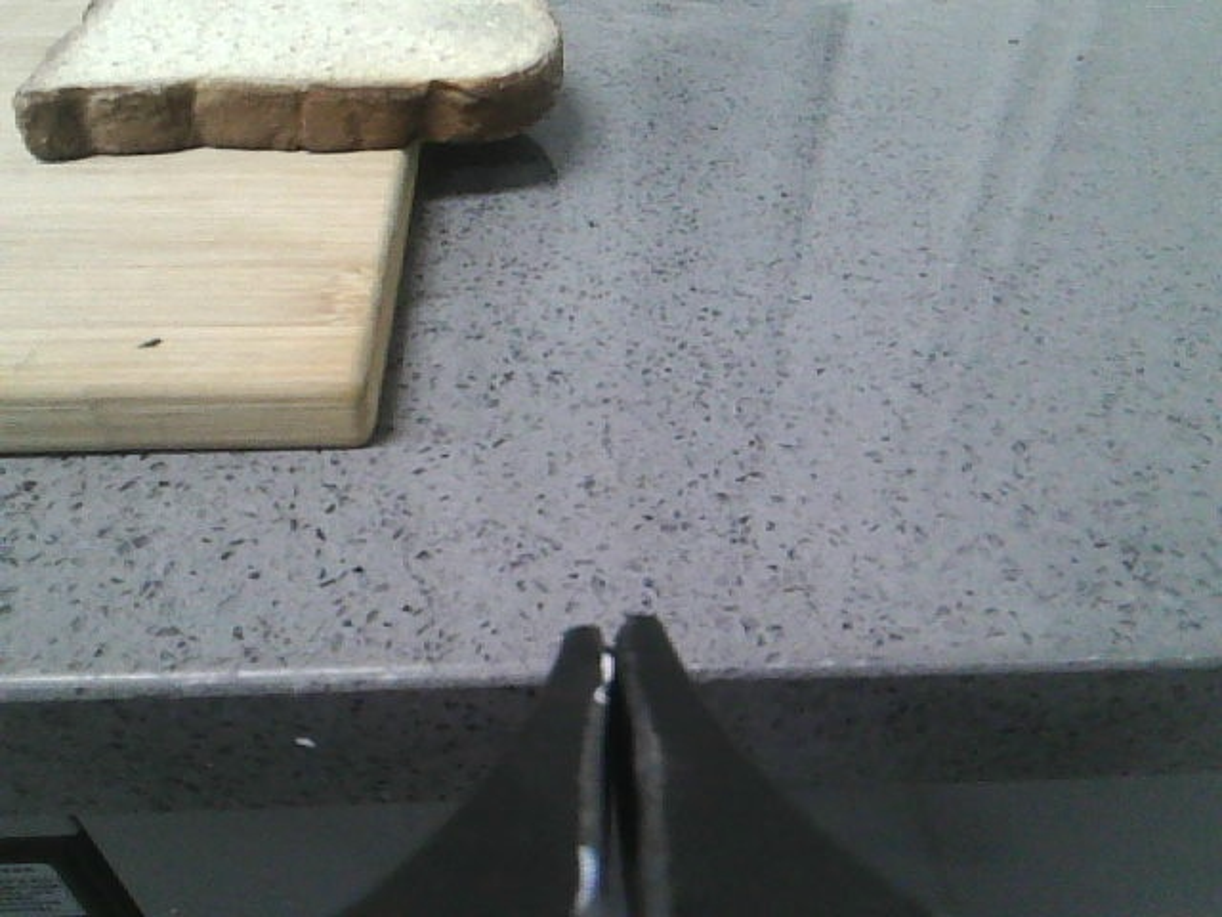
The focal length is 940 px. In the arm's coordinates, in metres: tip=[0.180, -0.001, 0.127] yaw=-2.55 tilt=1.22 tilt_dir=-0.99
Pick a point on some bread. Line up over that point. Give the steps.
Bread: at (155, 75)
Where the gripper would land: (626, 811)
Error right in the image ≈ -0.118 m
Error up in the image ≈ 0.177 m
Image right, in the arm's axes = (cos(yaw), sin(yaw)) = (cos(-2.55), sin(-2.55)) = (-0.830, -0.558)
Image up, in the arm's axes = (-sin(yaw), cos(yaw)) = (0.558, -0.830)
Move = error right × image right + error up × image up = -0.118 × (-0.830, -0.558) + 0.177 × (0.558, -0.830) = (0.197, -0.081) m
New position = tip + move = (0.180, -0.001) + (0.197, -0.081) = (0.377, -0.082) m
Distance to move = √(0.197² + (-0.081)²) = 0.213 m
Lined up already (within 0.02 m)? 0.213 ≥ 0.02, so no
